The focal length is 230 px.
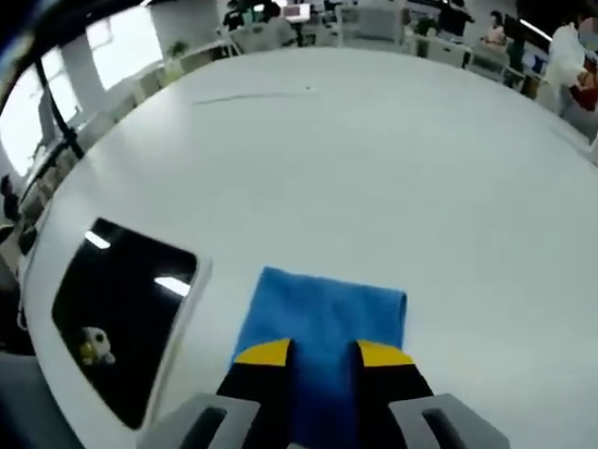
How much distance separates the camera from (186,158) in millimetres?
275

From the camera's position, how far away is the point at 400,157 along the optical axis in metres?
0.22

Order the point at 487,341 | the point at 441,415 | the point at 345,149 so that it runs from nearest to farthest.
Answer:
1. the point at 441,415
2. the point at 487,341
3. the point at 345,149

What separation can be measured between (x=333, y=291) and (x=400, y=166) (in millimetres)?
153

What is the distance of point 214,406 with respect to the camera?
0.171 ft

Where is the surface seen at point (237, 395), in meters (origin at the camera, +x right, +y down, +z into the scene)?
(-0.023, 0.059, 0.062)

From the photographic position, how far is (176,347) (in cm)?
12.7

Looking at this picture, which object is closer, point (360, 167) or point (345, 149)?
point (360, 167)

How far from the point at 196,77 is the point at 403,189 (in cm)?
87.2

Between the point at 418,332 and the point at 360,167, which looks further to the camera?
the point at 360,167

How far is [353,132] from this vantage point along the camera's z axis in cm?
25.8

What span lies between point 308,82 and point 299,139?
0.24 meters

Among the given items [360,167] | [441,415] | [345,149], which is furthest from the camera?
[345,149]

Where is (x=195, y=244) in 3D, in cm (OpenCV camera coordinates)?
(-8.9, 1.6, 18.1)

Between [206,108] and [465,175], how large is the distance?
45.4 centimetres

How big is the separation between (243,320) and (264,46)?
2.18 meters

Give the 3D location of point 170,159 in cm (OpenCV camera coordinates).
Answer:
(-18.5, -9.6, 28.4)

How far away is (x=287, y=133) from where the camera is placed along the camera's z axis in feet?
0.89

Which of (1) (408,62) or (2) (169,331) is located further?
(1) (408,62)

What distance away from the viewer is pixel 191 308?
0.474 feet

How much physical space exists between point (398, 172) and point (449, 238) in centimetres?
8.4

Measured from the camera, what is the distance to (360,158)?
0.22m

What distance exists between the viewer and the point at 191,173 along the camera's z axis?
0.25 meters
